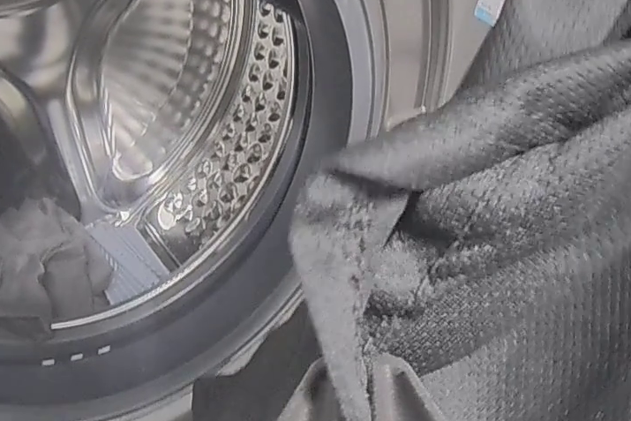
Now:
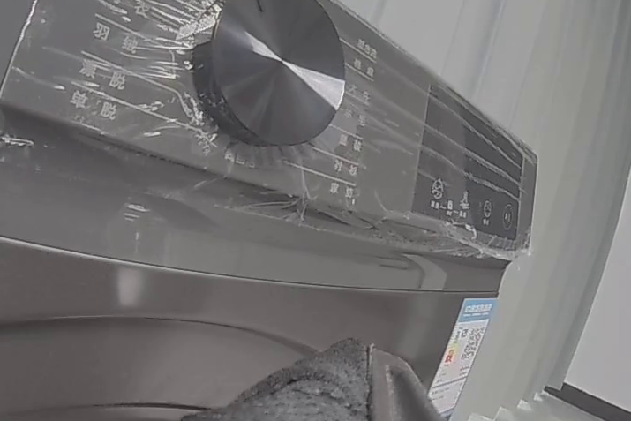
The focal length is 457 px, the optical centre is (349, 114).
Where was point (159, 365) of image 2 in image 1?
out of view
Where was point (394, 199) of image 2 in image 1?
out of view
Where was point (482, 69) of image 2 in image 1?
out of view
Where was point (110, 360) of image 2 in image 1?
out of view
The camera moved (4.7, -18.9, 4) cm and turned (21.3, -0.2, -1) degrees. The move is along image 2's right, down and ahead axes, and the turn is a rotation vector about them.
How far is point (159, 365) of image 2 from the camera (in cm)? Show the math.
In image 1: out of view, so can't triangulate
Depth by eye ≈ 16.6 cm
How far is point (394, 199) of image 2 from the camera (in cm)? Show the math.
In image 1: out of view, so can't triangulate
Depth by eye ≈ 23.0 cm
